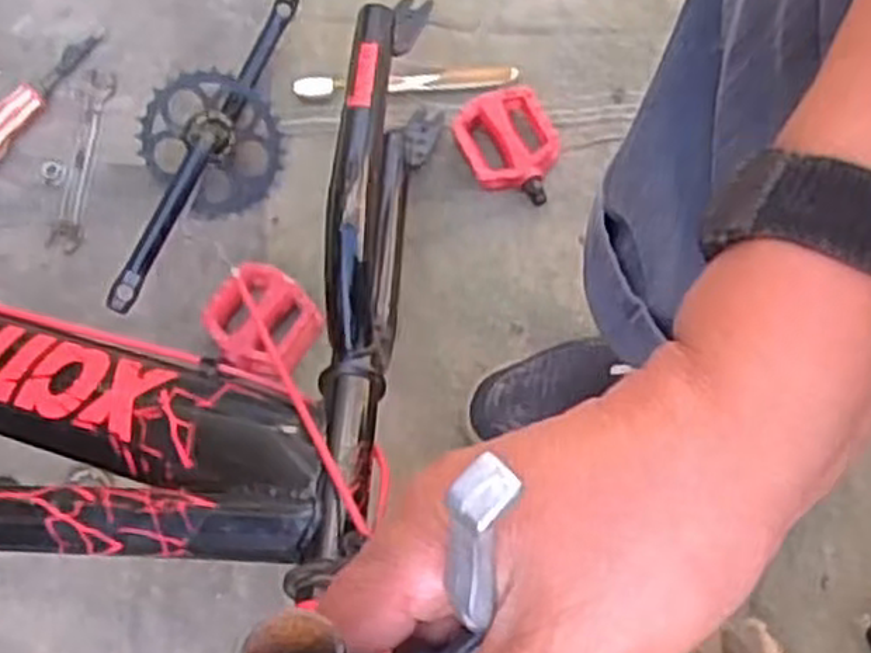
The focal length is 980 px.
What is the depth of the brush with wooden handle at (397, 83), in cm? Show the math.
Opposite edges: (291, 90), (519, 77)
Physical span ~ 18.7 cm
Apparent span = sqrt((519 - 291)**2 + (90 - 77)**2) = 228 px
Distance from the camera = focal length * physical span / apparent span = 980 * 18.7 / 228 = 80.4 cm
